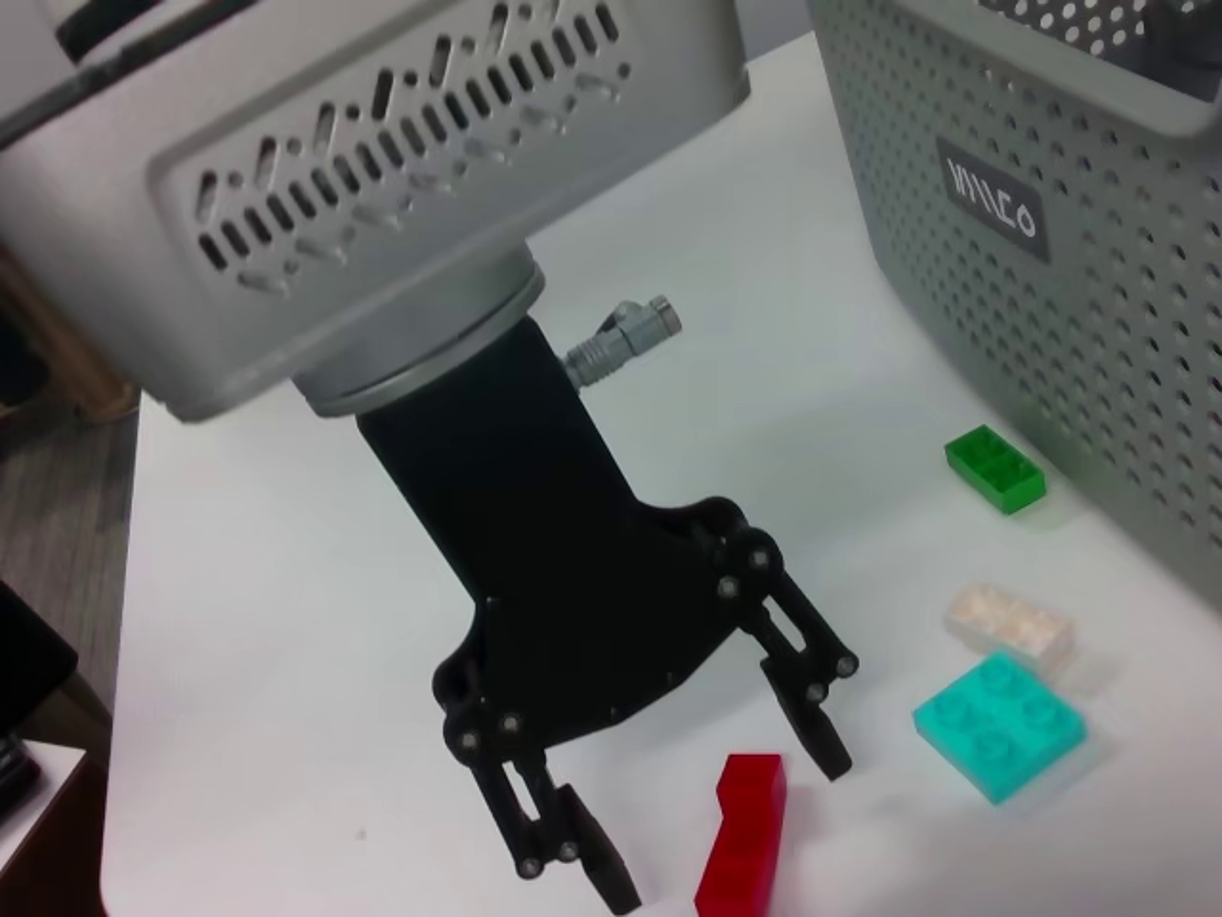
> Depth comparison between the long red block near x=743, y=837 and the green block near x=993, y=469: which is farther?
The green block.
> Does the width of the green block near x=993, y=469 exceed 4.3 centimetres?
No.
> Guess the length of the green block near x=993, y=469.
3.2 centimetres.
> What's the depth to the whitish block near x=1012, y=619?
32.9 centimetres.
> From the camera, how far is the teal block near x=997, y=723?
30.7 centimetres.
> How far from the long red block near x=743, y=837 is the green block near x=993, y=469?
14.4 centimetres.
